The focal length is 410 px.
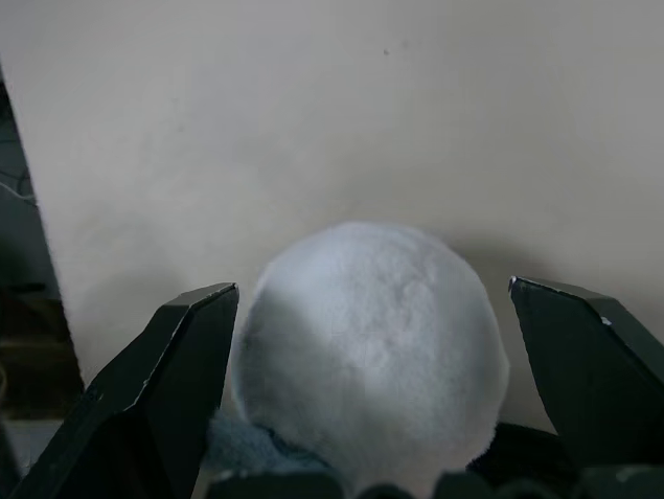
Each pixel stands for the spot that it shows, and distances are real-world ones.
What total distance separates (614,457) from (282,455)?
0.189 feet

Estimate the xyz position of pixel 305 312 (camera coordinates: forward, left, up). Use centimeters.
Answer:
(8.7, 0.6, -1.3)

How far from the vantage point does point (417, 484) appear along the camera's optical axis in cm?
7.7

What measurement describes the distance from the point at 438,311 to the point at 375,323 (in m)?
0.017

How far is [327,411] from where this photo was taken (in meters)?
0.079

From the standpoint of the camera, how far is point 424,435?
0.077 m

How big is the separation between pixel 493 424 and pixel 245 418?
0.059m

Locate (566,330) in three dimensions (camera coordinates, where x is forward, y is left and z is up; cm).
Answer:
(8.0, -4.5, -1.6)

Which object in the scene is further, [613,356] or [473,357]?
[473,357]

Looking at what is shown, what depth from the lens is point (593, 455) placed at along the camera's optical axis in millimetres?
73

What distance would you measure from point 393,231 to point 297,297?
0.098 ft

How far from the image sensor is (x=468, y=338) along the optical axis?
0.096m

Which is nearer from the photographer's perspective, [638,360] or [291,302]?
[638,360]

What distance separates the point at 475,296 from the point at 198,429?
0.067 meters

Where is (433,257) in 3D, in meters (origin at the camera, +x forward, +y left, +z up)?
(0.098, -0.024, -0.002)

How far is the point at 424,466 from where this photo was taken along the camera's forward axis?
77 mm

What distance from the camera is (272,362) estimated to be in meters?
0.088

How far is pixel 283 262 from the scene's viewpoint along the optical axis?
4.04 inches

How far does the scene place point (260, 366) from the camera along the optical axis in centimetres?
9.0
